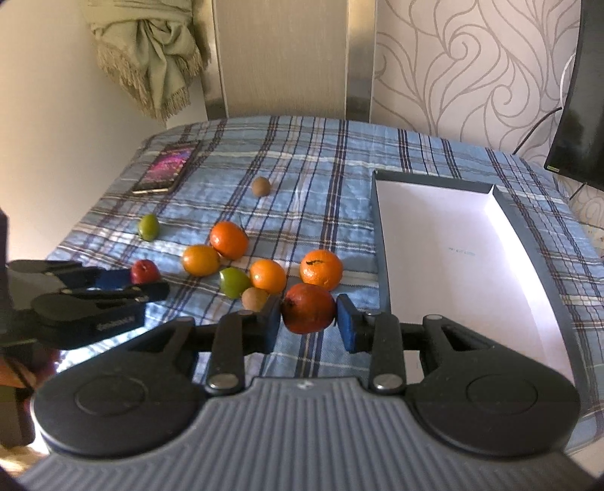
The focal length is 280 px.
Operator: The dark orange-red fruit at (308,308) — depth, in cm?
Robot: 13.0 cm
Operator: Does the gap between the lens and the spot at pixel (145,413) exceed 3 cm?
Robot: yes
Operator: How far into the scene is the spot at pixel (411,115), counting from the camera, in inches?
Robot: 22.7 in
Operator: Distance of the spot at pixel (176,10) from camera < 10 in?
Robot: no
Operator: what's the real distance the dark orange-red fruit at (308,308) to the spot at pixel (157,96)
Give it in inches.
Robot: 22.4 in
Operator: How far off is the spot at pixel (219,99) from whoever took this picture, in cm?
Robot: 58.3 cm
